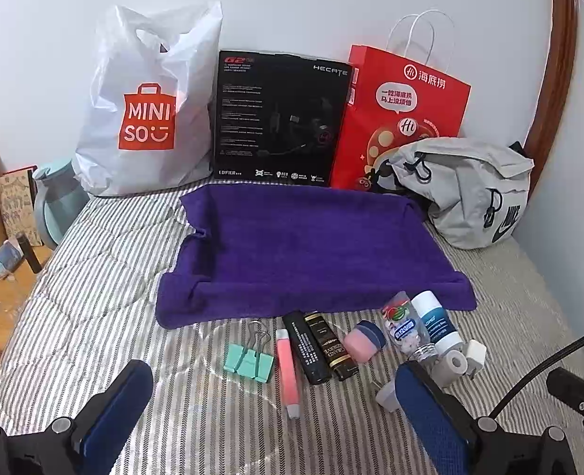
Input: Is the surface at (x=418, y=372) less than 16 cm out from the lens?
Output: yes
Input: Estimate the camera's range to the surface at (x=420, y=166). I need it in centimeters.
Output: 42.6
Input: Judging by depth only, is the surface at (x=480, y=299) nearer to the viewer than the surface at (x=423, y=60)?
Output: yes
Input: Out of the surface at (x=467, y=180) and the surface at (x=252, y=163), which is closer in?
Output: surface at (x=467, y=180)
